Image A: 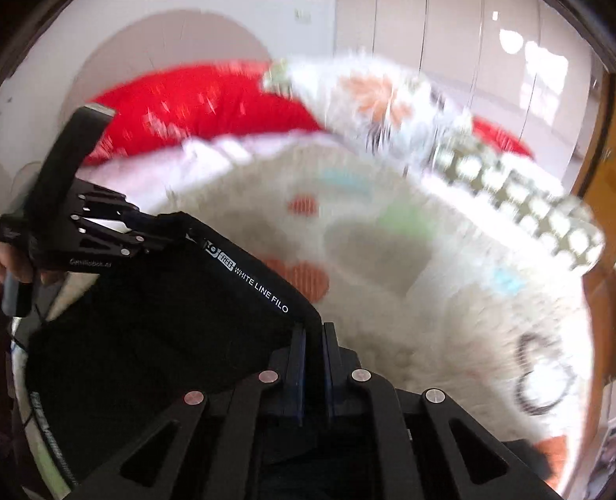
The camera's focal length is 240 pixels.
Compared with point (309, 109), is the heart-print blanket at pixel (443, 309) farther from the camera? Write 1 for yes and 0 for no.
0
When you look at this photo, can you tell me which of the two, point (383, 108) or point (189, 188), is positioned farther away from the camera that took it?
Point (383, 108)
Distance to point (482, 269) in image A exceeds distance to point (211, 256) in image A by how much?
8.0 centimetres
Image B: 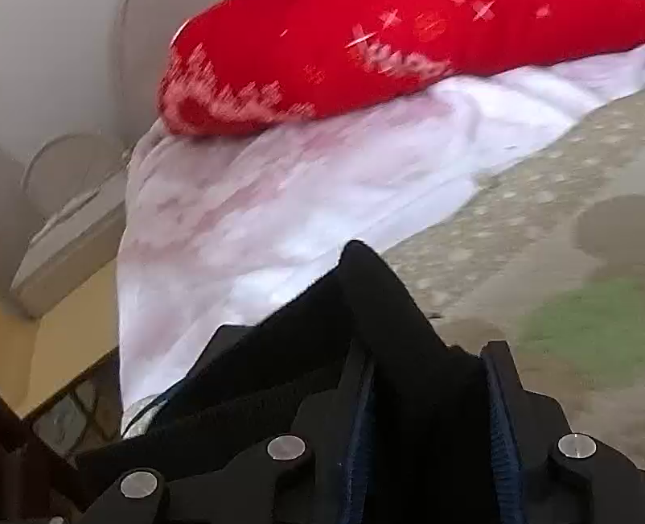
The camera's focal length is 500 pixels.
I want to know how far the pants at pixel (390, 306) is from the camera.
11.3 centimetres
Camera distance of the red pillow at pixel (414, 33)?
61.3 centimetres
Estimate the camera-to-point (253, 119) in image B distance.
82.5 centimetres
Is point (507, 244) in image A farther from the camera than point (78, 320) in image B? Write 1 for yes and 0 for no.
0
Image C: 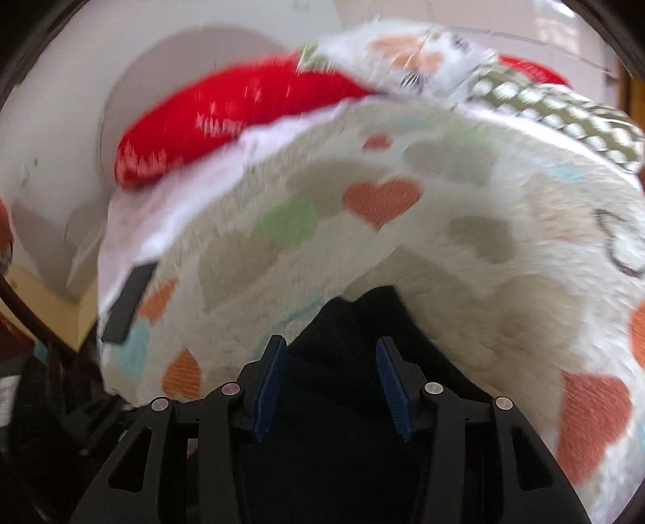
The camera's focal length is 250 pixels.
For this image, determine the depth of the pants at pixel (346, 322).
16.8 centimetres
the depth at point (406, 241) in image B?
43.5 centimetres
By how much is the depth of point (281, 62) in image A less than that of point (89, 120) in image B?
85.9 centimetres
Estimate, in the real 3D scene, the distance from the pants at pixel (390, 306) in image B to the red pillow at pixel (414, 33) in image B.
60.1 centimetres
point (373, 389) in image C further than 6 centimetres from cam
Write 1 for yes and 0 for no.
1
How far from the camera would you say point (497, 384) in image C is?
12.5 centimetres
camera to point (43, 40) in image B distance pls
115.2 centimetres
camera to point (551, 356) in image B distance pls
27.9 centimetres
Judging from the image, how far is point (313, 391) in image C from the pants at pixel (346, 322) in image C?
5.2 centimetres
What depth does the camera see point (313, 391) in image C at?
14.9 centimetres
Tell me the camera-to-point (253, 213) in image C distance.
32.0 centimetres
